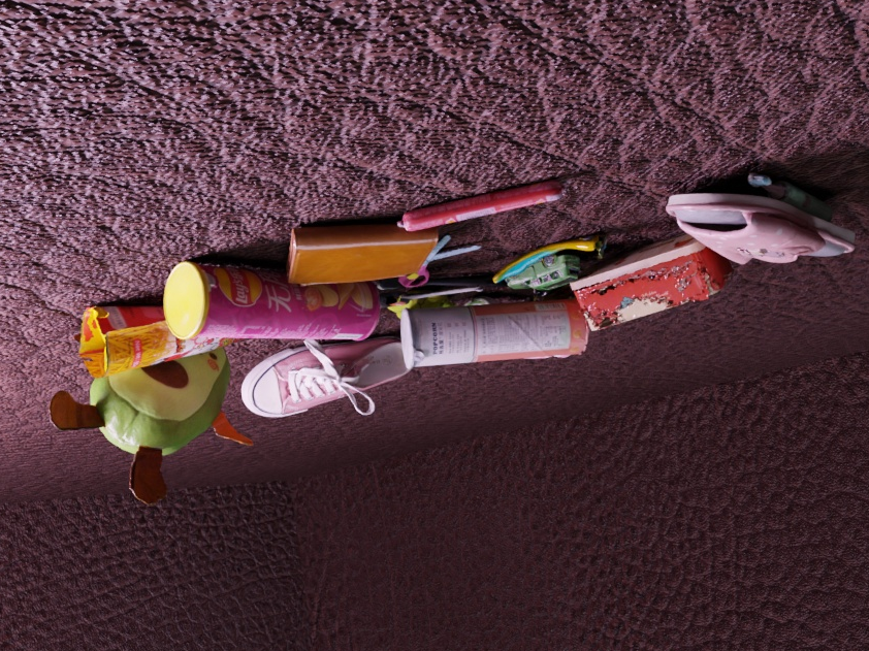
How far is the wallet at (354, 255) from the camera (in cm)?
89.1
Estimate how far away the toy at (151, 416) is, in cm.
104.9
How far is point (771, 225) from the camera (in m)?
0.95
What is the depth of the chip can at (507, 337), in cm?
111.7
